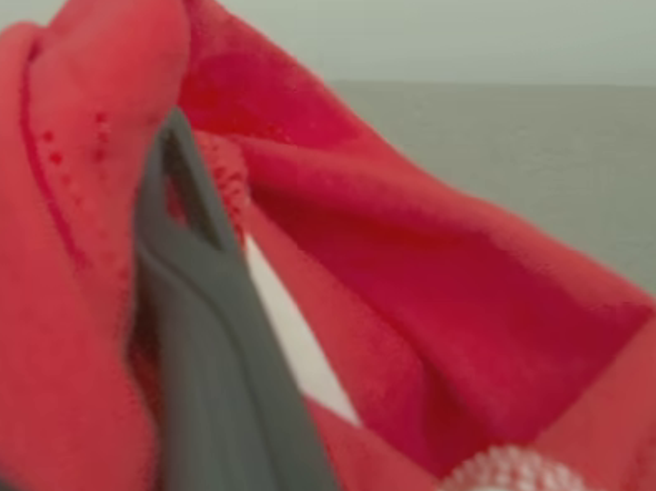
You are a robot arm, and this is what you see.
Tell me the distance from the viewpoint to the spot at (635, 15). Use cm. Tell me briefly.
Seen from the camera, the spot at (635, 15) lies at a depth of 89.5 centimetres.
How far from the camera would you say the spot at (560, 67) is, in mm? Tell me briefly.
The distance between the lens and the spot at (560, 67) is 883 millimetres.
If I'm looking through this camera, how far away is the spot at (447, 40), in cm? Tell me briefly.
The estimated depth of the spot at (447, 40) from the camera is 85.5 centimetres.
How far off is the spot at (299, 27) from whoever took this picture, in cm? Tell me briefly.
From the lens, the spot at (299, 27) is about 79.4 centimetres away.
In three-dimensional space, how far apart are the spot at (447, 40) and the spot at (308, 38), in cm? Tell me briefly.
The estimated distance from the spot at (308, 38) to the spot at (447, 40) is 14.3 centimetres.
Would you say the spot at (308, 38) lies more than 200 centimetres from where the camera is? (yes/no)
no
